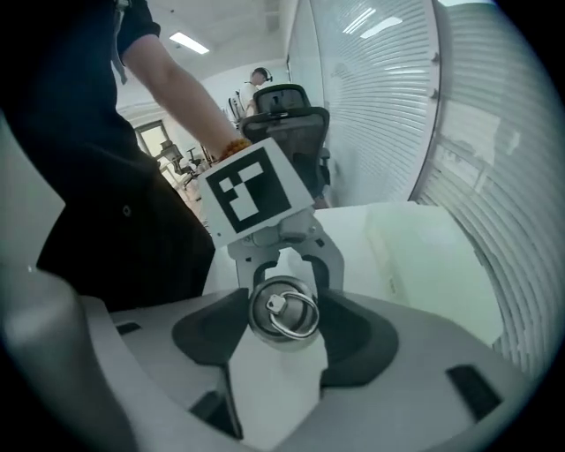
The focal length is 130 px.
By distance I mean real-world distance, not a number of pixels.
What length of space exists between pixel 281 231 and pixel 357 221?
26.2cm

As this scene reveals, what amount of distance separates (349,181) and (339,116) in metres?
0.48

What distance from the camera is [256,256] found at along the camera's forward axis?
5.50 inches

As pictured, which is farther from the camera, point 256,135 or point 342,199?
point 342,199

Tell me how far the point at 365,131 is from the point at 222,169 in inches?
29.94

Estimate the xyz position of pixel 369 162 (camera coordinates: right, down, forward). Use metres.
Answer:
(0.442, -0.311, 0.569)

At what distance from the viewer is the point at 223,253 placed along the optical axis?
29.6 centimetres

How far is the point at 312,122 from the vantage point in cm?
58.9

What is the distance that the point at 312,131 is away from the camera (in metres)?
0.63

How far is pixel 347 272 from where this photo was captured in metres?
0.22

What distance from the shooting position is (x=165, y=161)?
2.07m

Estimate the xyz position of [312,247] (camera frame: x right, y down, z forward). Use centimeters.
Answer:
(3.2, 2.5, 13.7)

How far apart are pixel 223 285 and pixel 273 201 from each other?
0.755ft

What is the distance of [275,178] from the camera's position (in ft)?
0.32

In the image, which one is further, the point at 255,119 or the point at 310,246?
the point at 255,119

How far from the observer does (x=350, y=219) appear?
12.06 inches

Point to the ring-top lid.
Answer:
[285,312]

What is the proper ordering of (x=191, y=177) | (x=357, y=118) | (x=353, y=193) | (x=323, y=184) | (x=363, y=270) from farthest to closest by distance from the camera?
(x=191, y=177), (x=323, y=184), (x=353, y=193), (x=357, y=118), (x=363, y=270)
